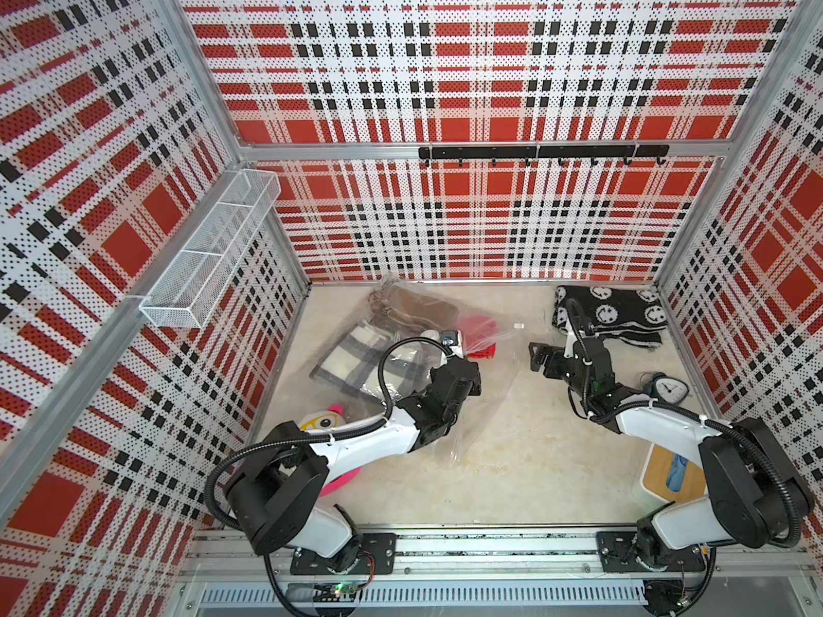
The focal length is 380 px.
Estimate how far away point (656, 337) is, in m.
1.049
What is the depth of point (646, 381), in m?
0.979
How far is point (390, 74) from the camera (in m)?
0.798
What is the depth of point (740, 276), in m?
0.921
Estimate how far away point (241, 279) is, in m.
0.956
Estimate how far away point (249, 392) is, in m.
0.976
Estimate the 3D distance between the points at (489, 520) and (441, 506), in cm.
10.8
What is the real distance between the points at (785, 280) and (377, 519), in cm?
99.9
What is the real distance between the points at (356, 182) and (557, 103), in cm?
53.4
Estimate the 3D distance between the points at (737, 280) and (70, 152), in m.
1.310
